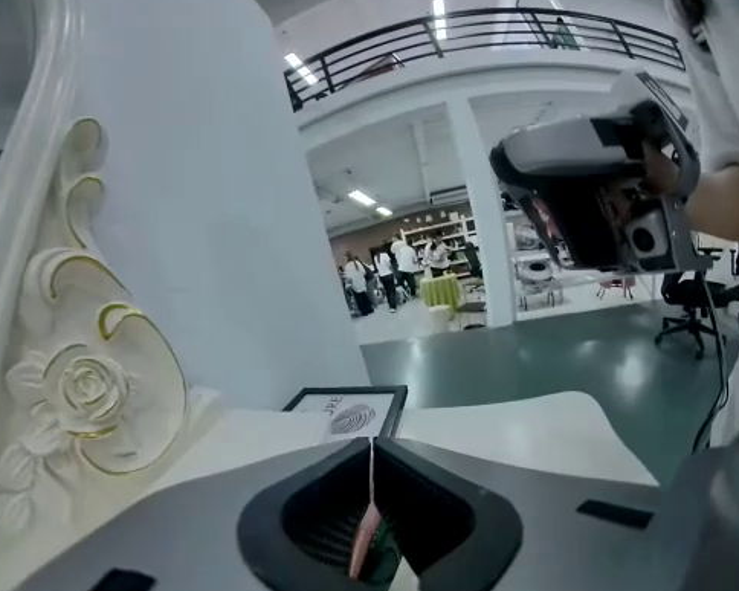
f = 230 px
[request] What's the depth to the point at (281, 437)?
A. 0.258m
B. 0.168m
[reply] B
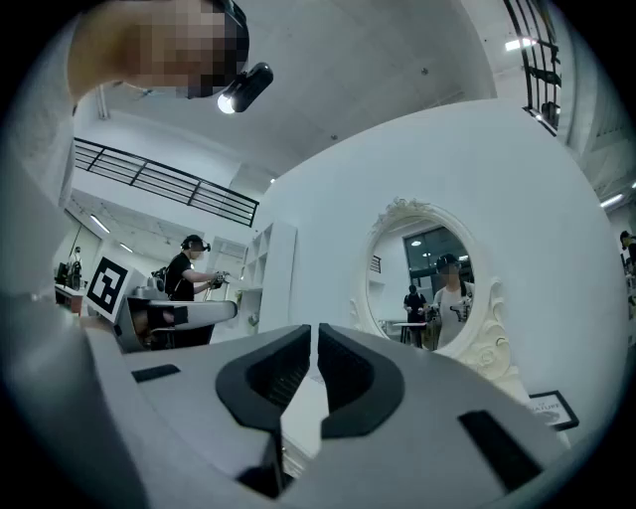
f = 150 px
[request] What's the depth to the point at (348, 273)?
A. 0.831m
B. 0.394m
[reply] A
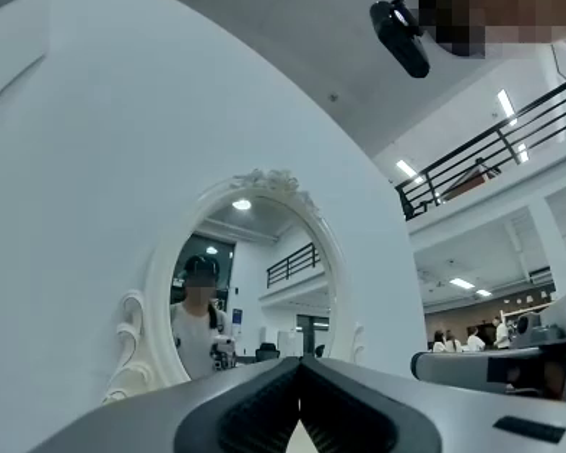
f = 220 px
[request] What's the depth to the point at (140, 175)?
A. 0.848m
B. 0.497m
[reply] B
